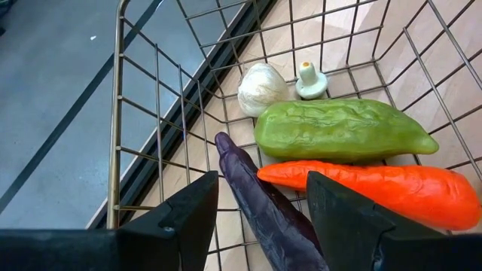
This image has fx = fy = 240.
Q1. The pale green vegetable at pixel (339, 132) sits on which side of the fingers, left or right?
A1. right

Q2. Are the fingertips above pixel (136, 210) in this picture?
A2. yes

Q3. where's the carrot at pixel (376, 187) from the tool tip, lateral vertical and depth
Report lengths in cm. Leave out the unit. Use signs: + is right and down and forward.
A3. [8.0, 3.2, 4.6]

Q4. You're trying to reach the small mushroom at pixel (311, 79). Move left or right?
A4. right

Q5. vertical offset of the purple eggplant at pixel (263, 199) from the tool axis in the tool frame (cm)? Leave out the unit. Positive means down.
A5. 4.8

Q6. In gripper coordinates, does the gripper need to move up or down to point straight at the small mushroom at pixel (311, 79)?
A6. up

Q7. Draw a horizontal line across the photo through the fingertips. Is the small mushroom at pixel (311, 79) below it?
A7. no

